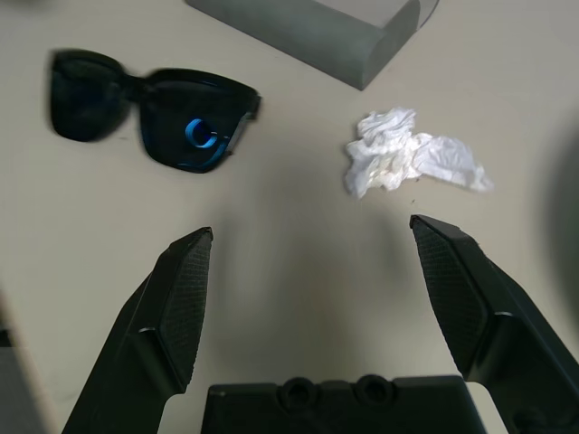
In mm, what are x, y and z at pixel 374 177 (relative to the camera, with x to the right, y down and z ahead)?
(46, -20, 184)

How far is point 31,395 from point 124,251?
0.244 feet

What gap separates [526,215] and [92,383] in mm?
184

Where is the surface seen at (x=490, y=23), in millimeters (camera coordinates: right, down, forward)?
(123, -115, 210)

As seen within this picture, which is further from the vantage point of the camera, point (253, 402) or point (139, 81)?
point (139, 81)

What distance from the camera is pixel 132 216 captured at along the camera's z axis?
189mm

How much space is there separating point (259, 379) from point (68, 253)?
0.12 meters

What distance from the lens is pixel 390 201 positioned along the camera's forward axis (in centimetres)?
17.8

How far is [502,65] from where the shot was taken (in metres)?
0.20

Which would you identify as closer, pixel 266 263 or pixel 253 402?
pixel 253 402

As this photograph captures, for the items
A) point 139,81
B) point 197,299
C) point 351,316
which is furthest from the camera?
point 139,81

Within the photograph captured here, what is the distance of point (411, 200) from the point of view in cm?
17.6

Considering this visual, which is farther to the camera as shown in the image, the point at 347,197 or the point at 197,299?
the point at 347,197

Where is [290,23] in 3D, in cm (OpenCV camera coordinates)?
(0.4, -11.4, 21.0)

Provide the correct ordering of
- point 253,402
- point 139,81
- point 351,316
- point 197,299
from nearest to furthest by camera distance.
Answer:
point 253,402
point 197,299
point 351,316
point 139,81

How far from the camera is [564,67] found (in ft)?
0.64

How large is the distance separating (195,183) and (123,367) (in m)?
0.13

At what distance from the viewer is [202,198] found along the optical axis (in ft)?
0.62

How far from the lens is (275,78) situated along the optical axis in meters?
0.21

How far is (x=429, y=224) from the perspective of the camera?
0.368 ft

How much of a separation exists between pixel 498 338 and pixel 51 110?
0.26m

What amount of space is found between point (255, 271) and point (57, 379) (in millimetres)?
103

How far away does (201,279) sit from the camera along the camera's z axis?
0.11 m
